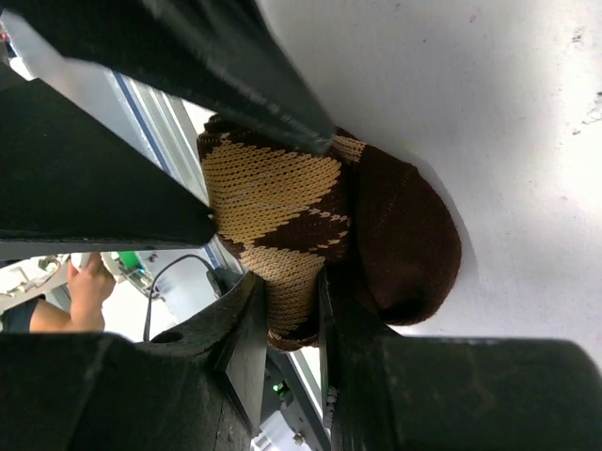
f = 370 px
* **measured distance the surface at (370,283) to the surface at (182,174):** 20.0 cm
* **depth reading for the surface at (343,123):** 12.7 cm
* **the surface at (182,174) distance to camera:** 27.6 cm
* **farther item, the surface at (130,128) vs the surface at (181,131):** the surface at (130,128)
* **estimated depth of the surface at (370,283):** 12.4 cm
